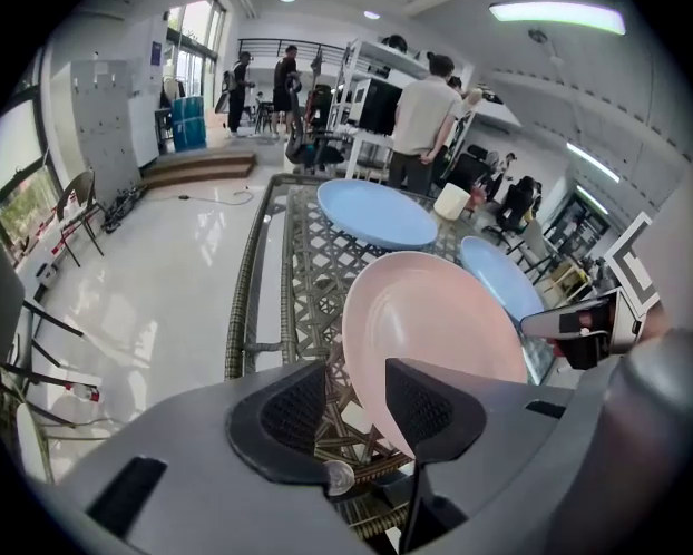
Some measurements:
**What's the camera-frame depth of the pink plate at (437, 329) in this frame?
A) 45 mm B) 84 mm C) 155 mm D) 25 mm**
C)

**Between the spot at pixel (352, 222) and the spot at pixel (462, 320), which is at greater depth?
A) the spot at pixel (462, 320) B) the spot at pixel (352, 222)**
B)

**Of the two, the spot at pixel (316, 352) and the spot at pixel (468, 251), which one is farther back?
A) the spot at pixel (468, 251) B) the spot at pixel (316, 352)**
A)

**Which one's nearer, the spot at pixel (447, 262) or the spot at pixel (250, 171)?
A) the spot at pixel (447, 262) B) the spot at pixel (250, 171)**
A)

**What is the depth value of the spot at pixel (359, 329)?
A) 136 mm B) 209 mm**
A)

